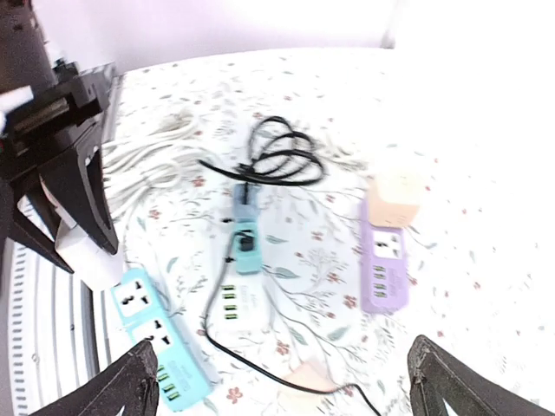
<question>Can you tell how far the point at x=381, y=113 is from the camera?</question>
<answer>52.3 cm.</answer>
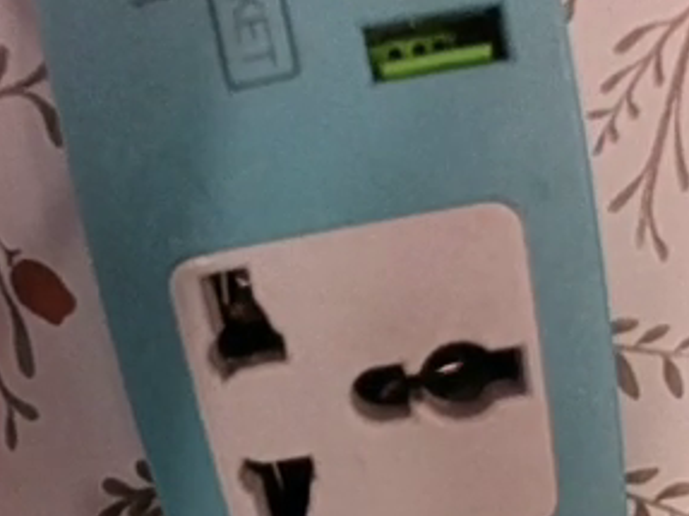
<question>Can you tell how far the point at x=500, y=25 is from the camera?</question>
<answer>7.2 cm.</answer>
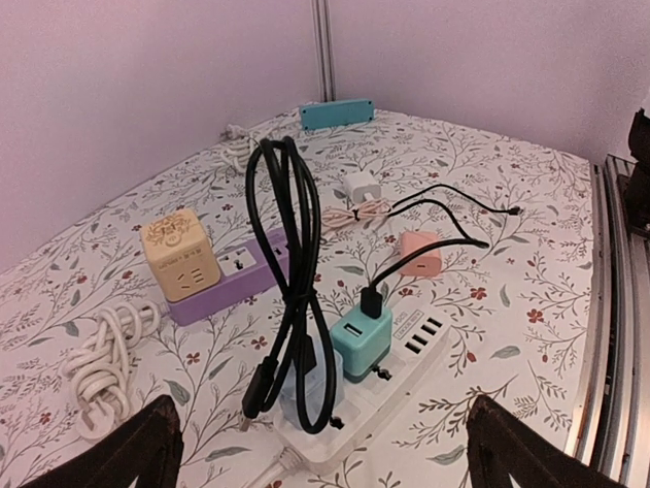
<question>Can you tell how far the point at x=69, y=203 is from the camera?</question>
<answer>48.2 cm.</answer>
